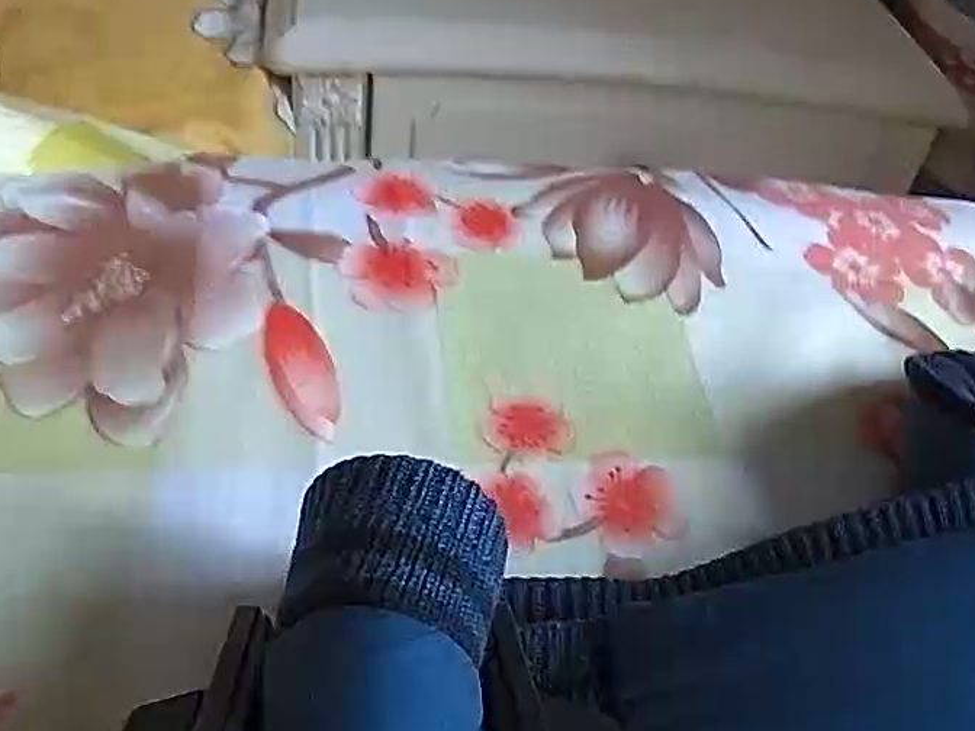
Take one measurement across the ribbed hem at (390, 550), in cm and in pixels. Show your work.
True size ≈ 2.8 cm
Endpoints: (298, 532), (504, 574)
Size in pixels = √((504 - 298)² + (574 - 532)²) = 210 px
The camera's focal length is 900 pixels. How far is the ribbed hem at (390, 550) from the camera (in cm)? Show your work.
Distance from the camera = focal length × true size / size in pixels = 900 × 2.8 / 210 = 12.0 cm
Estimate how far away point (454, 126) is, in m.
0.565
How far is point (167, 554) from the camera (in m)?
0.157
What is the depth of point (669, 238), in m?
0.213
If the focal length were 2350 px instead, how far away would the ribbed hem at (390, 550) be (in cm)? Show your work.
Distance from the camera = focal length × true size / size in pixels = 2350 × 2.8 / 210 = 31.3 cm
